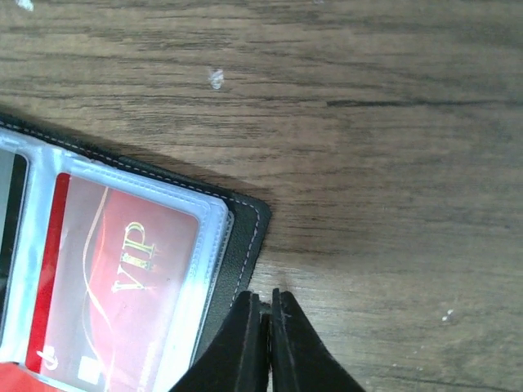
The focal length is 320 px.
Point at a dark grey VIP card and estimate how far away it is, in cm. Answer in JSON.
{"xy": [13, 163], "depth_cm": 11.3}
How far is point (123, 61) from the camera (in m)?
0.11
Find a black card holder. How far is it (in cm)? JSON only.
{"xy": [251, 212], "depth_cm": 11.4}
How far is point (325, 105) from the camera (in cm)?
10.9
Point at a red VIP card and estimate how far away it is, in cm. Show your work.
Position in the image: (118, 249)
Edges: (41, 272), (173, 310)
Span in pixels = √((173 − 41)² + (310 − 272)²) = 137 px
Physical span ≈ 5.3 cm
Depth = focal length × physical span / span in pixels = 320 × 5.3 / 137 = 12.4 cm
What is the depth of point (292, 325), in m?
0.07
